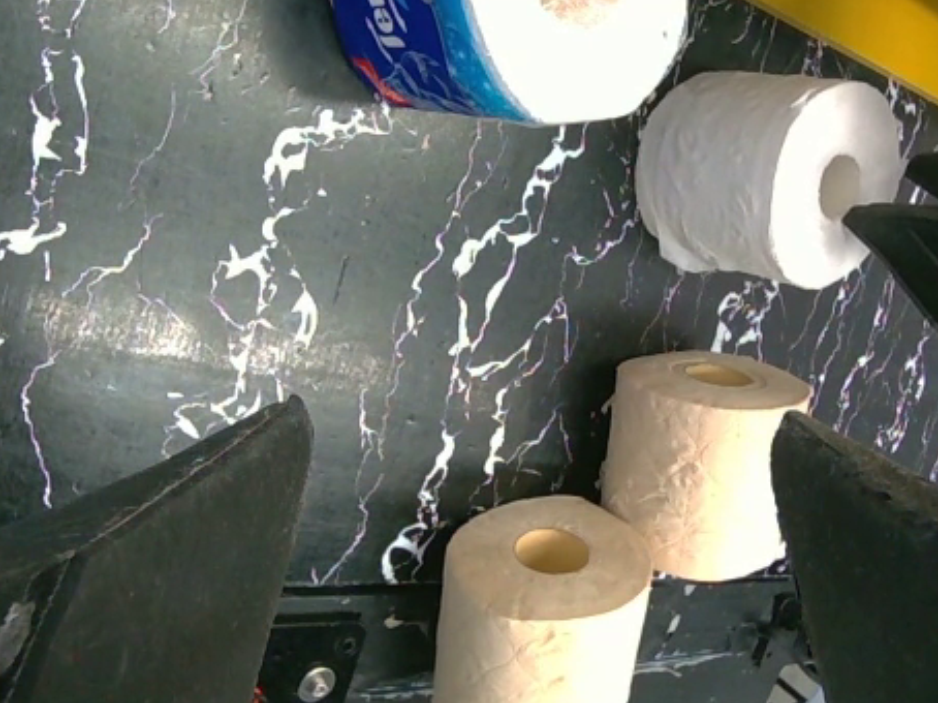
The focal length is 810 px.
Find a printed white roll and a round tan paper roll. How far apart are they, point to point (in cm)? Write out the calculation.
Printed white roll: pixel (755, 160), depth ≈ 40.2 cm
Round tan paper roll: pixel (548, 577), depth ≈ 41.4 cm
Difference across the image ≈ 23.5 cm
Depth difference = 41.4 − 40.2 = 1.2 cm
Total distance = √(difference across the image² + depth difference²) = √(23.5² + 1.2²) = 23.5 cm
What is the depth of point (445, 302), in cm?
41.8
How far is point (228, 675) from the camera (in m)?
0.112
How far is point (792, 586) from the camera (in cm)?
71.5
